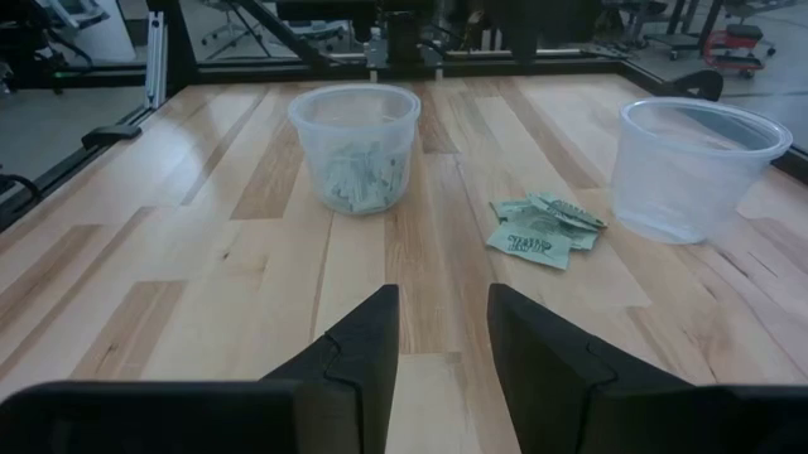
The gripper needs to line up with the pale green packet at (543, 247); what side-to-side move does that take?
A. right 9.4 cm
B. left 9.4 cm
A
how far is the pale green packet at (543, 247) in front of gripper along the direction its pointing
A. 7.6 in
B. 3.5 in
A
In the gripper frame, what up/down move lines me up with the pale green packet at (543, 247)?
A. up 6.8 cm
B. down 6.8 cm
B
